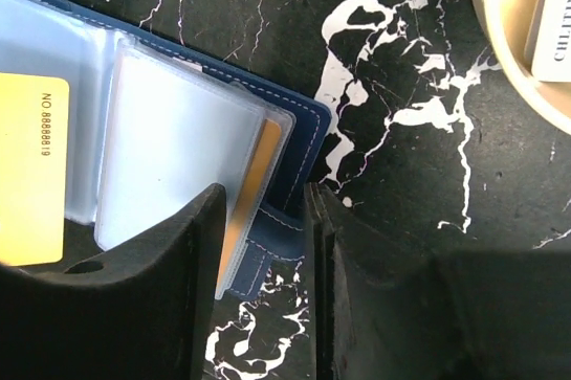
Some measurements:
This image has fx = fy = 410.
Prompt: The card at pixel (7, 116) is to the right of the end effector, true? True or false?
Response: False.

